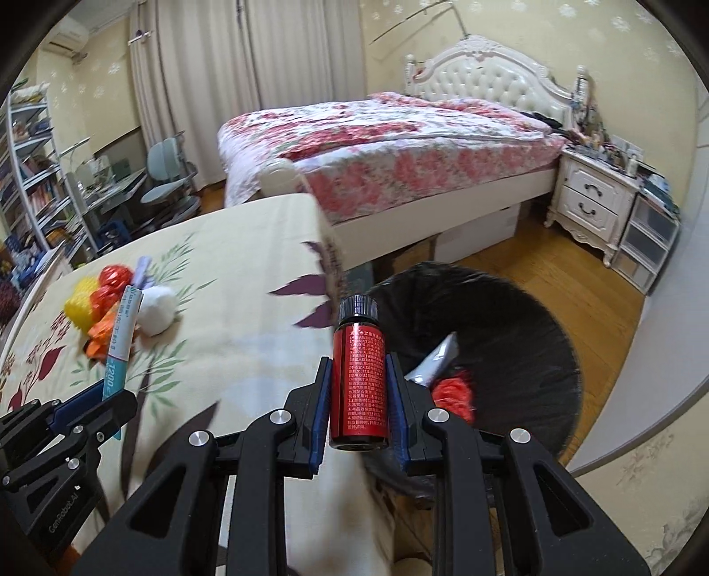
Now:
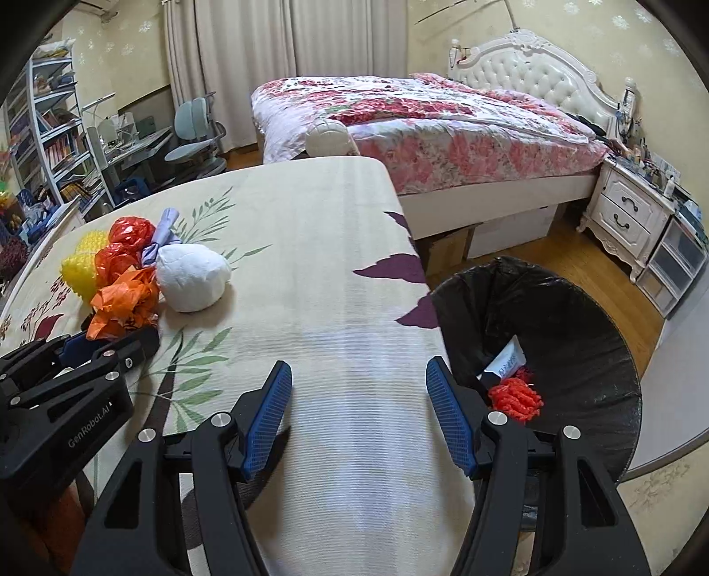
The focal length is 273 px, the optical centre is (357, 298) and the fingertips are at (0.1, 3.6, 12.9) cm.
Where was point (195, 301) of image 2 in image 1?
[158, 326]
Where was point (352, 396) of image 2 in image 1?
[259, 378]
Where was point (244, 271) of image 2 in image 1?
[196, 301]
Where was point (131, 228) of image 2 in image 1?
[116, 274]
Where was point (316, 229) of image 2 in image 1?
[250, 262]
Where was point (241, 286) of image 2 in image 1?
[193, 312]
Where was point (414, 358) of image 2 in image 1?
[305, 350]
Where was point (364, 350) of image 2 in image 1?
[270, 347]
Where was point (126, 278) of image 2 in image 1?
[112, 314]
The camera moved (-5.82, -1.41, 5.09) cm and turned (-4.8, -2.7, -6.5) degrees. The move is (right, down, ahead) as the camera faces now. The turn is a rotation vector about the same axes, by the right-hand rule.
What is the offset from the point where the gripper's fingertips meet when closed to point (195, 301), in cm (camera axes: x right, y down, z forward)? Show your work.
Match in image 1: (158, 326)
Lens distortion: large, but it mostly cancels out here
Without the rotation = (158, 326) rotated by (4.8, 2.7, 6.5) degrees = (177, 281)
Parallax in y = 281 - 301 = -20 px
Pixels from centre = 281 - 298 = -17 px
Depth = (focal length * move down - pixels from centre * move ahead) / parallax = (273 * (-1.41) - (-17) * 5.09) / (-20) = (-384.93 - (-86.53)) / (-20) = -298.4 / (-20) = 14.9 cm
Right of the camera: about -10.2 cm
Down from the camera: about 0.2 cm
From the fingertips = (right, down, depth) - fingertips = (-10.2, 0.2, 14.9) - (0.1, 3.6, 12.9) = (-10.3, -3.4, 2.0) cm
Is that point where the fingertips would close? no
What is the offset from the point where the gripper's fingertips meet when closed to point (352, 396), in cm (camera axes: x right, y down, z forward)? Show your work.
Match in image 1: (259, 378)
Lens distortion: too large to triangulate
Depth: about 11.9 cm
Right of the camera: about -0.2 cm
Down from the camera: about 4.5 cm
From the fingertips = (right, down, depth) - fingertips = (-0.2, 4.5, 11.9) - (0.1, 3.6, 12.9) = (-0.3, 0.9, -1.0) cm
Is that point where the fingertips would close? yes
